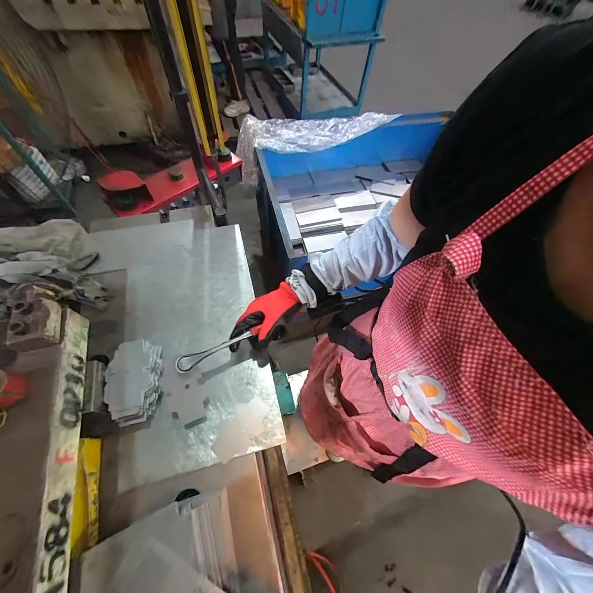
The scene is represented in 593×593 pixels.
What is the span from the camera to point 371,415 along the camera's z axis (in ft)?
1.256

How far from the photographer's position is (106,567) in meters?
0.295

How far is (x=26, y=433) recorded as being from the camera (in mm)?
307

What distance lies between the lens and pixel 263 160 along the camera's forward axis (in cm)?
146.1

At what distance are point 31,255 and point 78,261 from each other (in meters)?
0.078

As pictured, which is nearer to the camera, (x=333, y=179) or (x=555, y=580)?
(x=555, y=580)

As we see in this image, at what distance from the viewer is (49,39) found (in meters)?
1.512

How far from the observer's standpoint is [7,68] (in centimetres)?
157.9

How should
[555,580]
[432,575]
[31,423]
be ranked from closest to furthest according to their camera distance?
[555,580], [31,423], [432,575]

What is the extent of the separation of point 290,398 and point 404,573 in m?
0.885

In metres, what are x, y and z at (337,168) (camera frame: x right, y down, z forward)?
(0.293, -0.923, 1.837)

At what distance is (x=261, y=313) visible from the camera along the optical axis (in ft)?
1.428

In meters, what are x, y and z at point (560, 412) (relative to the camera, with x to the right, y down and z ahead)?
(0.157, 0.068, 0.151)

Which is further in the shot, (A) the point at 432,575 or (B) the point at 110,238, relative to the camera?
(A) the point at 432,575

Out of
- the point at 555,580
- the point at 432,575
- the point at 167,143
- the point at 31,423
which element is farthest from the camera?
the point at 167,143

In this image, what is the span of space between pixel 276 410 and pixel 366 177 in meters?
1.773

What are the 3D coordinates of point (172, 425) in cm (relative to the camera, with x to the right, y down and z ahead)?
(-20.5, 21.4, 42.4)

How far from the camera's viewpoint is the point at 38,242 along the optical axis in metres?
0.540

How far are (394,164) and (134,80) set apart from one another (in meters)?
2.003

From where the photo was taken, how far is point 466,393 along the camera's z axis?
189 millimetres

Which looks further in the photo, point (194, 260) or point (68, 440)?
point (194, 260)

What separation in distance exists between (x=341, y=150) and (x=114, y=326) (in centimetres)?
163.3

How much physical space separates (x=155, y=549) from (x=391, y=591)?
1.305 metres
